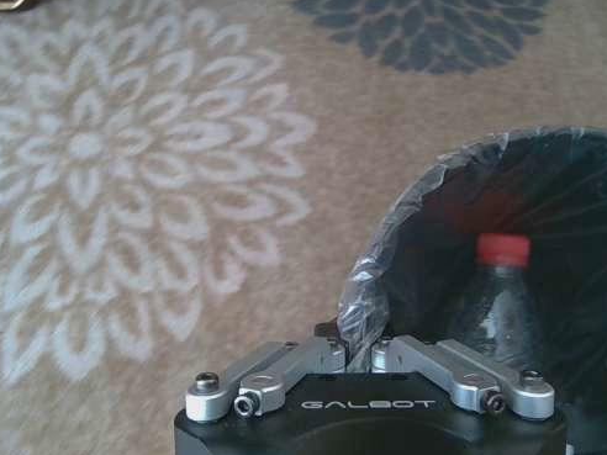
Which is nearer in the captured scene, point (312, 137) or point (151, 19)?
point (312, 137)

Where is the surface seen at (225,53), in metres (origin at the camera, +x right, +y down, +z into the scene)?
(-0.088, -0.197, 0.551)

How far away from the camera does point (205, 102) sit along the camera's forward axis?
1.712ft

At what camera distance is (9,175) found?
1.540 ft

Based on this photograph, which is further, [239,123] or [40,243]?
[239,123]

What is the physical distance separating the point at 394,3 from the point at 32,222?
48.4cm

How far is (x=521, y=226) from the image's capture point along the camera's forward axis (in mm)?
244

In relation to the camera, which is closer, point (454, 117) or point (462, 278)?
point (462, 278)

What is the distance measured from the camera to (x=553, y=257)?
251 mm

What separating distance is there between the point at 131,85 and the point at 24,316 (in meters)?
0.254

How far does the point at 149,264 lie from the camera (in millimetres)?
445

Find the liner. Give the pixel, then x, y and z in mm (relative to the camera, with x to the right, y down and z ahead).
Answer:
(365, 294), at (23, 24, 174)

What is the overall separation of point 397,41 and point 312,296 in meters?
0.338

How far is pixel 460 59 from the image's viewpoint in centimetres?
57.8

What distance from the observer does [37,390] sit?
39.6 cm

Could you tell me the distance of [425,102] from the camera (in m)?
0.547

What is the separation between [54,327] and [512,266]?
14.36 inches

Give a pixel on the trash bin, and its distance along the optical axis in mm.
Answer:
(573,289), 253 mm

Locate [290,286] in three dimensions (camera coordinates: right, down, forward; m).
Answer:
(-0.011, 0.054, 0.447)
